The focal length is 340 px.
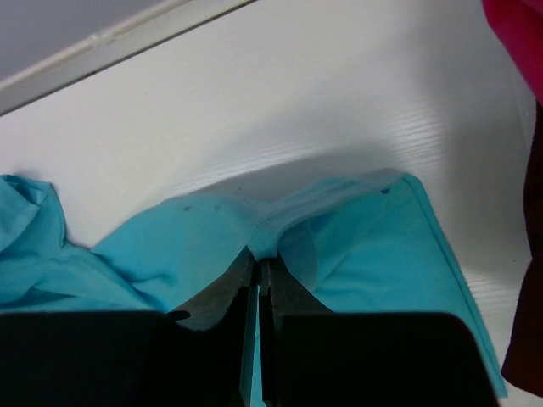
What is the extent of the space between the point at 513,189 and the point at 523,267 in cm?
6.0

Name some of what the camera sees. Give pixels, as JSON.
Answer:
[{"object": "hem", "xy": [280, 229]}]

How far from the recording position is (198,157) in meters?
0.312

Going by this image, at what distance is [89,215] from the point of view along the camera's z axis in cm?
36.6

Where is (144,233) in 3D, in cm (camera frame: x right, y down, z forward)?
(-13.0, 2.8, 33.8)

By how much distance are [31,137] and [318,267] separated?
0.346 metres

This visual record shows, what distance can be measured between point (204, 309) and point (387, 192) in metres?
0.215

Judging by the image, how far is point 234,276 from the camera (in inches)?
4.02

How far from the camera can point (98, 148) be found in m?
0.345

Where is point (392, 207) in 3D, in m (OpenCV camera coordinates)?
(0.095, 0.001, 0.266)

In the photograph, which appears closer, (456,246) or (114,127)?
(456,246)

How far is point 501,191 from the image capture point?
0.244 metres

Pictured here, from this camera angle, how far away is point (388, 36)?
0.812 ft

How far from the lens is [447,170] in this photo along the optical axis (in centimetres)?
25.2

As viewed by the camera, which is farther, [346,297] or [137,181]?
[137,181]

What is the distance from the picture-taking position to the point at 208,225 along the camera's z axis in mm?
307

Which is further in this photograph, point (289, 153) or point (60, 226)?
point (60, 226)

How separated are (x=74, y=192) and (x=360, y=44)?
32.5 cm
